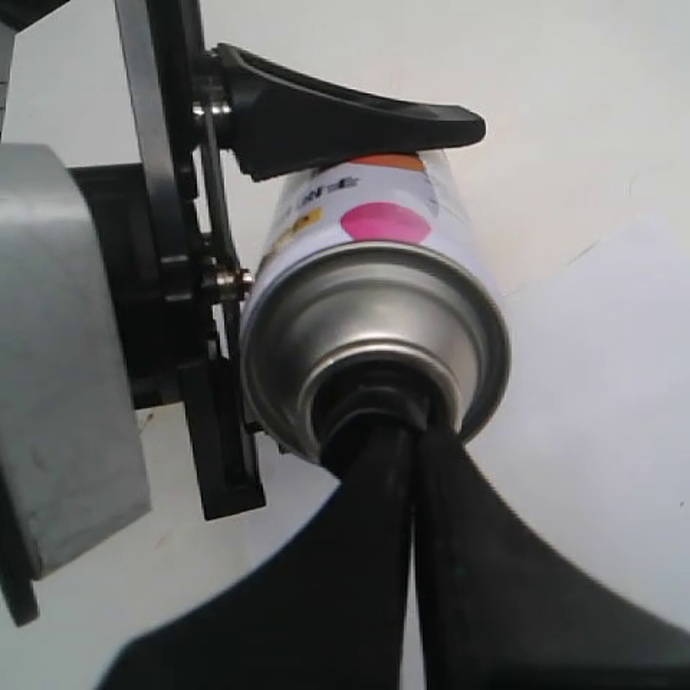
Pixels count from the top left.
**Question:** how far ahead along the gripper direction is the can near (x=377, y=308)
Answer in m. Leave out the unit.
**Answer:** 0.028

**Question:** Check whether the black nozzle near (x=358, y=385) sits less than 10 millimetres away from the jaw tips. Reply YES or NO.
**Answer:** NO

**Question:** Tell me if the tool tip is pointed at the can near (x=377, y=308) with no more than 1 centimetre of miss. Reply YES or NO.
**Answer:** NO

